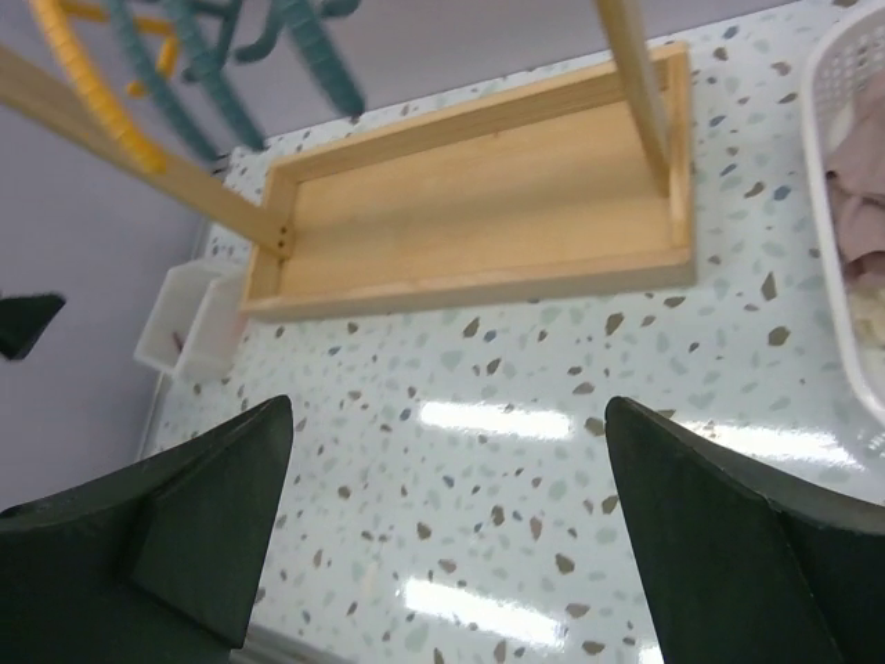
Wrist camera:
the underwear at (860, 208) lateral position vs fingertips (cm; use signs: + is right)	29.6
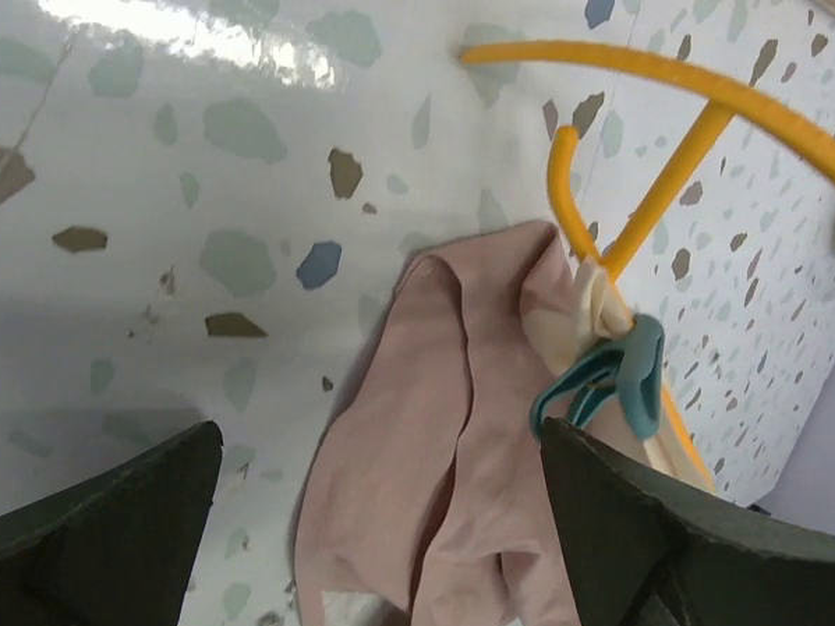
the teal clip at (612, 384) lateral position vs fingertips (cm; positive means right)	6.5
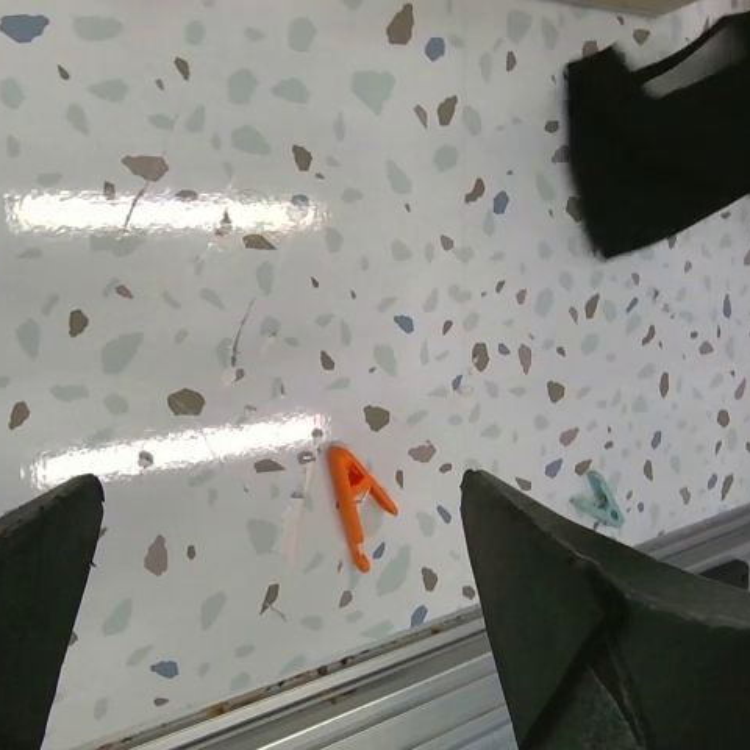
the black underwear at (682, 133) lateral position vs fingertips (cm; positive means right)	24.5
